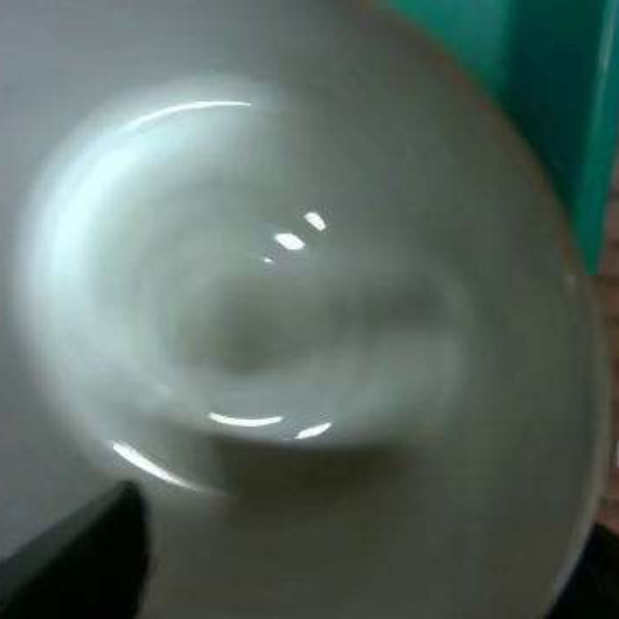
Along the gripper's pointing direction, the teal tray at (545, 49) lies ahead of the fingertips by 0.029 m.
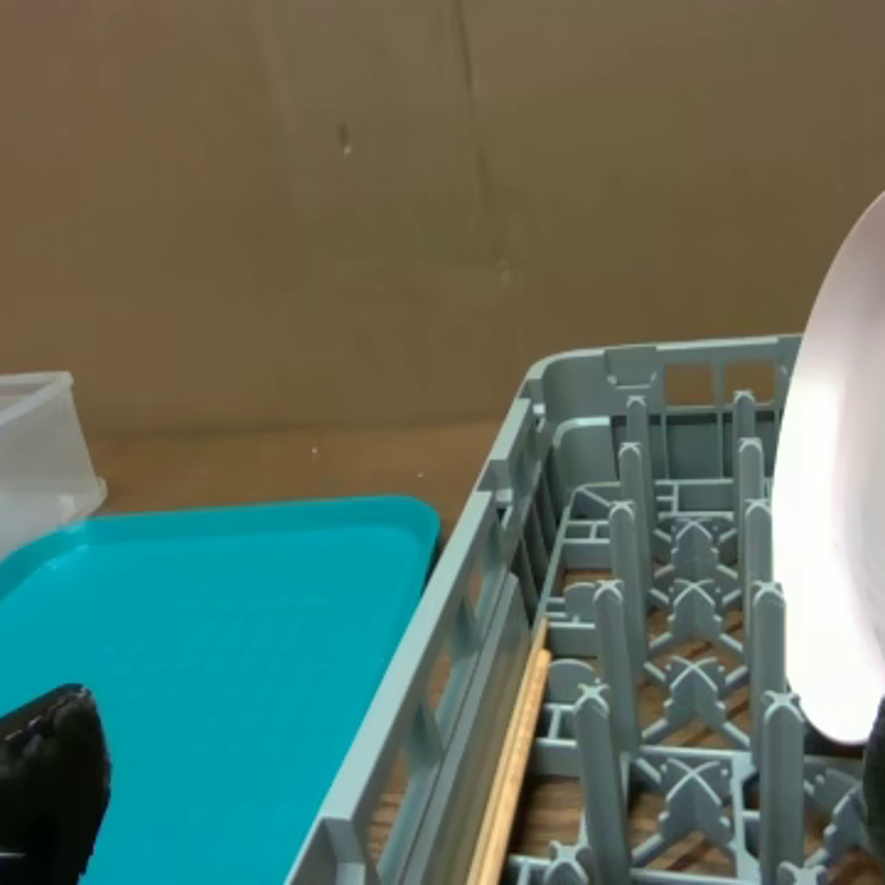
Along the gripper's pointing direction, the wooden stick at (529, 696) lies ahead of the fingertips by 0.180 m.
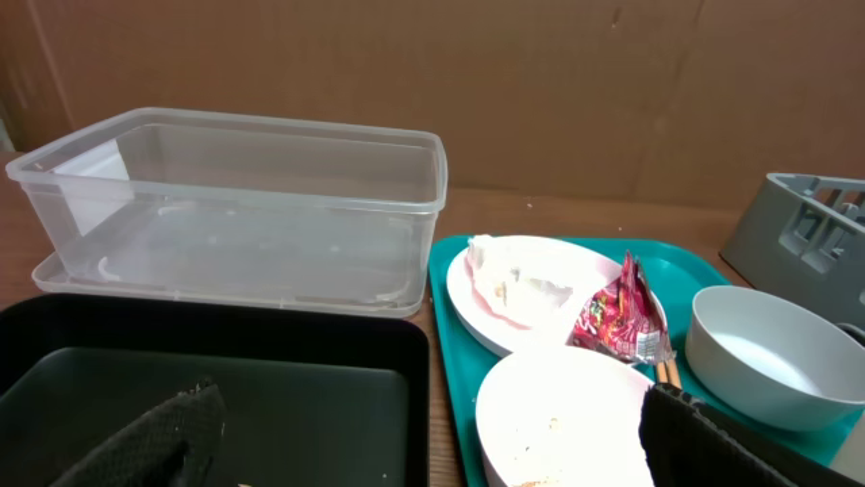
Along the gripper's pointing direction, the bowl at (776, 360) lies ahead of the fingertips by 0.209 m.
